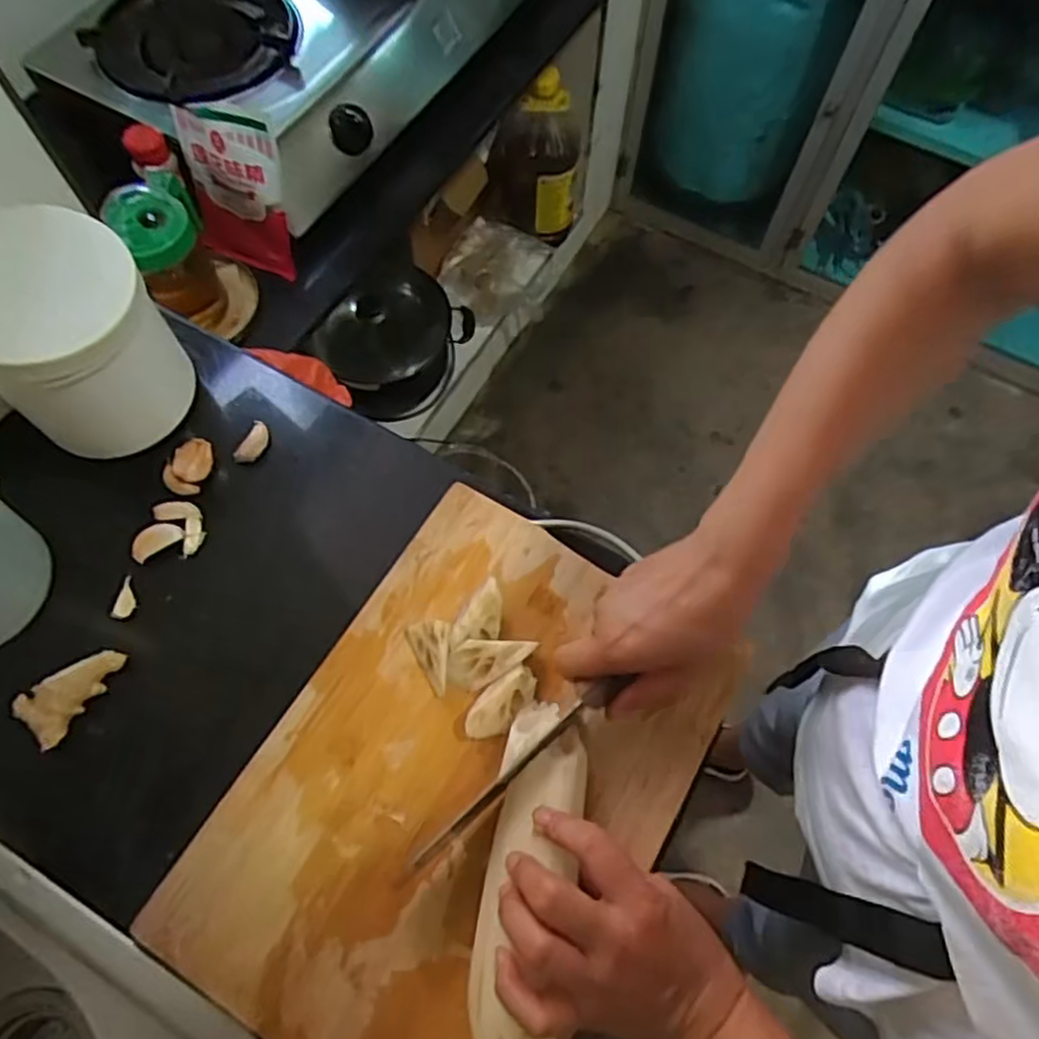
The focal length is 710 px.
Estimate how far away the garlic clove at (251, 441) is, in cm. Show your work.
Endpoints: (265, 424), (237, 463)
Real span ≈ 3.6 cm
Apparent span = √((265 − 237)² + (463 − 424)²) = 48 px
Distance from the camera = focal length × real span / apparent span = 710 × 3.6 / 48 = 53.2 cm
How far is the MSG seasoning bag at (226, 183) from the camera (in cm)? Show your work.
Endpoints: (172, 107), (294, 280)
Real span ≈ 22.0 cm
Apparent span = √((294 − 172)² + (280 − 107)²) = 212 px
Distance from the camera = focal length × real span / apparent span = 710 × 22.0 / 212 = 73.7 cm
